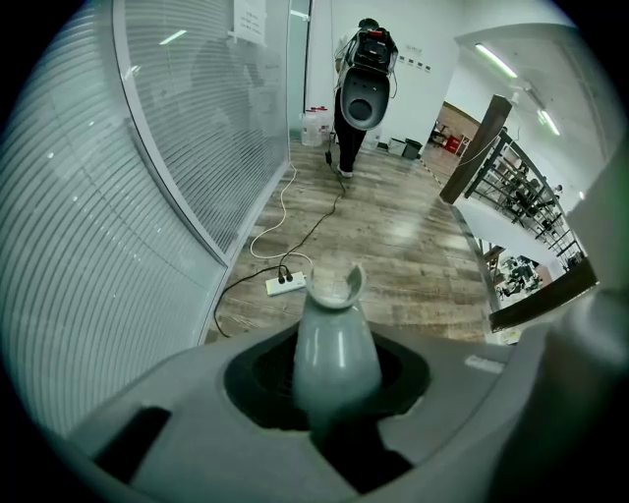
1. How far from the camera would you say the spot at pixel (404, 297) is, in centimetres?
76.8 centimetres
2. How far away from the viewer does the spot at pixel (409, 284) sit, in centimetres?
81.5 centimetres
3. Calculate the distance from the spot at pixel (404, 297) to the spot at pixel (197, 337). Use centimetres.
111.5 centimetres
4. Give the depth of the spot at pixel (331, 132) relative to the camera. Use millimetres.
2056 millimetres
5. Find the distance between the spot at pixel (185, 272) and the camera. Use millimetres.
489 millimetres
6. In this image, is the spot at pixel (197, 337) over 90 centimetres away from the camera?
no
